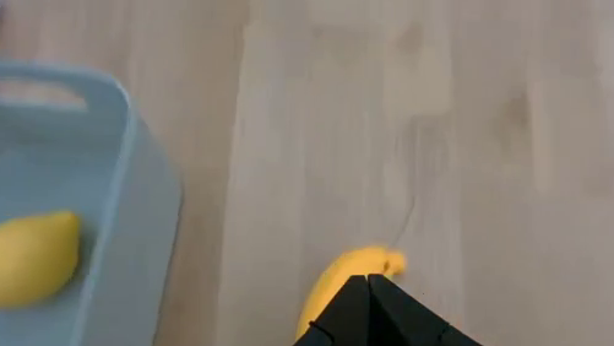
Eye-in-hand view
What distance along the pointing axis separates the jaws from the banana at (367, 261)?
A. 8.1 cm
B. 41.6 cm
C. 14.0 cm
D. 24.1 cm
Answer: A
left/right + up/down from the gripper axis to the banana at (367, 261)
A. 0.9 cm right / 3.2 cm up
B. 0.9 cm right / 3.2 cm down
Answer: B
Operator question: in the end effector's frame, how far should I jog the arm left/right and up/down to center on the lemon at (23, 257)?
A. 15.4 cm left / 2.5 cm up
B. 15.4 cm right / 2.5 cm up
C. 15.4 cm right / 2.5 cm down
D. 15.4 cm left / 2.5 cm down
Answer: D
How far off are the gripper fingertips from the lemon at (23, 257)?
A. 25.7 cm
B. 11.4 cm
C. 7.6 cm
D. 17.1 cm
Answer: D
